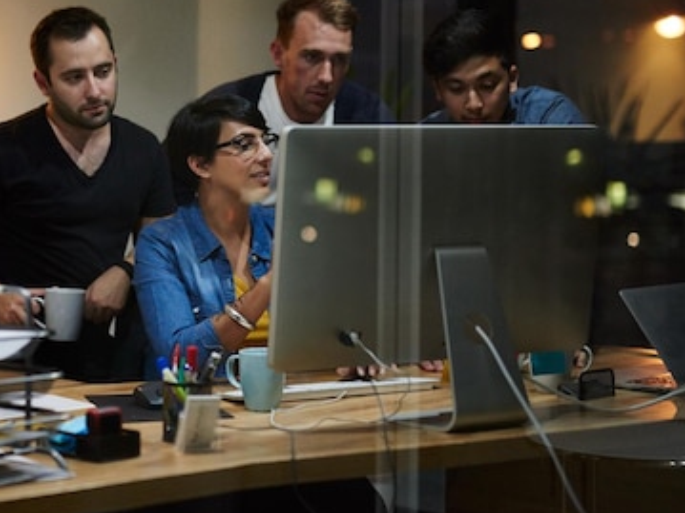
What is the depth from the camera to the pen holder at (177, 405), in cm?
212.9
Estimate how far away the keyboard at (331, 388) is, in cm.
237.1
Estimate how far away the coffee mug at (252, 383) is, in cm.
236.3
